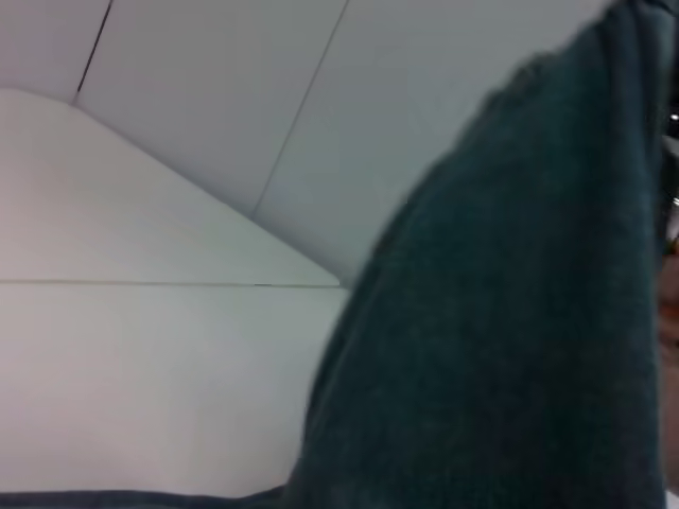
* **depth separation pixel [330, 310] to pixel [281, 157]:** 0.21 m
* **depth separation pixel [39, 153] to pixel [149, 173]:** 0.14 m
* **depth separation pixel [139, 357] to pixel [283, 121]:** 0.46 m
* **pixel [190, 118] distance from lens:** 0.91 m
* **pixel [39, 153] / pixel [139, 357] distance:** 0.41 m
* **distance from pixel [149, 173] to pixel [330, 310]:** 0.35 m
* **Euclidean distance pixel [283, 121] to pixel [281, 157]:** 0.05 m
